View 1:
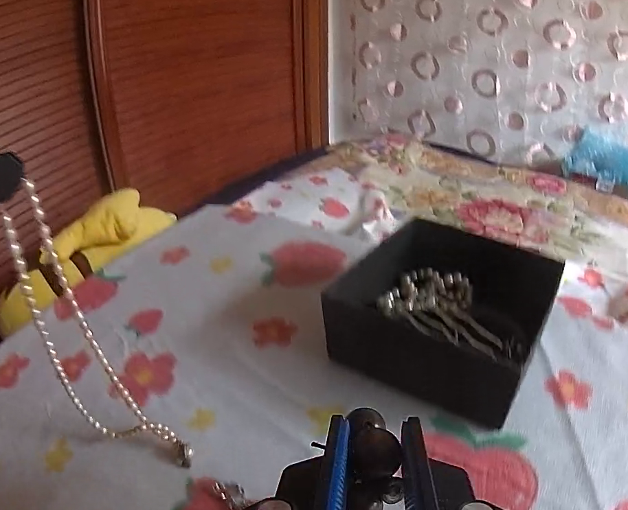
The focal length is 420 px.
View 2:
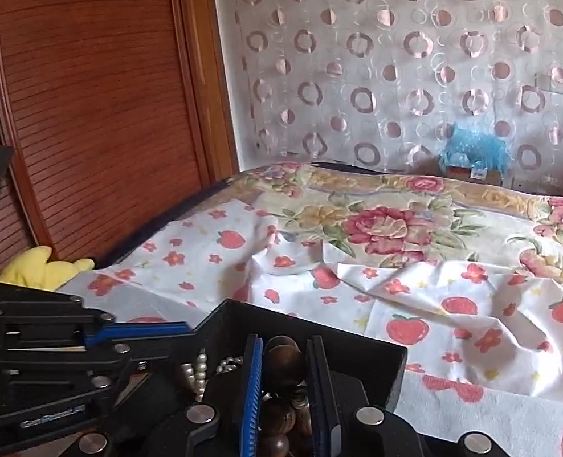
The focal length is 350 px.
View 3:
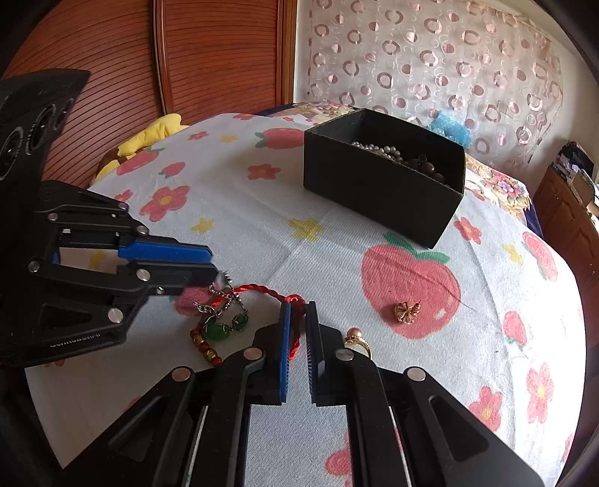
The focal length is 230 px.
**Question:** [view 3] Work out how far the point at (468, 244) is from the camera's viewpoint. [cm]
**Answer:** 16.8

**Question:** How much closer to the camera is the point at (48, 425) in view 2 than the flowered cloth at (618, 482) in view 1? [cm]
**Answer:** 8.6

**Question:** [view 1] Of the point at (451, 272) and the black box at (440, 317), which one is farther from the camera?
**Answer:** point at (451, 272)

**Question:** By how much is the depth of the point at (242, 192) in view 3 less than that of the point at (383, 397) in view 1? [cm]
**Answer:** 4.9

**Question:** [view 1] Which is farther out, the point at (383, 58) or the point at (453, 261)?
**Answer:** point at (383, 58)

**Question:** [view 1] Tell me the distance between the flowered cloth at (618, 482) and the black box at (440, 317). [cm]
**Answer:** 16.0

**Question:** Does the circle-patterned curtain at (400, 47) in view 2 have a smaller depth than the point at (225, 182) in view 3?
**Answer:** No.

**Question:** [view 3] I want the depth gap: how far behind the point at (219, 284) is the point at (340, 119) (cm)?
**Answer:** 5.5

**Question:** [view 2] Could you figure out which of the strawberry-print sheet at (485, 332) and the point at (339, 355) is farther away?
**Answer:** strawberry-print sheet at (485, 332)

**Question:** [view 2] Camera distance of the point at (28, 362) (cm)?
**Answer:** 9.9

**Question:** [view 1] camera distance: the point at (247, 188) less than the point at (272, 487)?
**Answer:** No.

